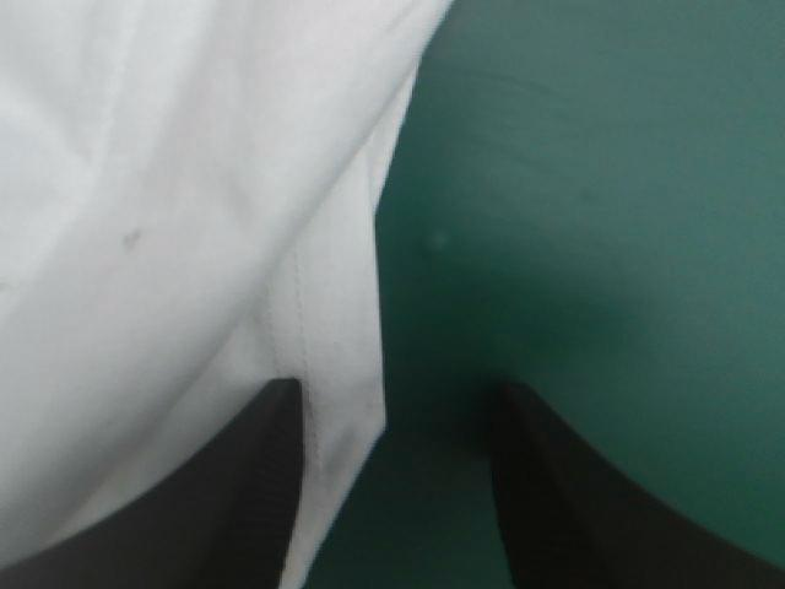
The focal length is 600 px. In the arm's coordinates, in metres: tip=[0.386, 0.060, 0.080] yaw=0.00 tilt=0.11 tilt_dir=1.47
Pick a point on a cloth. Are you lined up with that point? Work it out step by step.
Cloth: pixel (198, 146)
Going straight down, the gripper lands at: (397, 423)
Gap right in the image: about -0.036 m
Gap up in the image: about 0.055 m
Image right, in the arm's axes = (cos(yaw), sin(yaw)) = (cos(0.00), sin(0.00)) = (1.000, 0.000)
Image up, in the arm's axes = (-sin(yaw), cos(yaw)) = (0.000, 1.000)
Move = gap right * image right + gap up * image up = -0.036 * (1.000, 0.000) + 0.055 * (0.000, 1.000) = (-0.036, 0.055) m
Goal = tip + move = (0.386, 0.060) + (-0.036, 0.055) = (0.350, 0.115) m
Length of the move = sqrt((-0.036)^2 + 0.055^2) = 0.066 m
Lined up (within 0.02 m)? 0.066 >= 0.02, so no
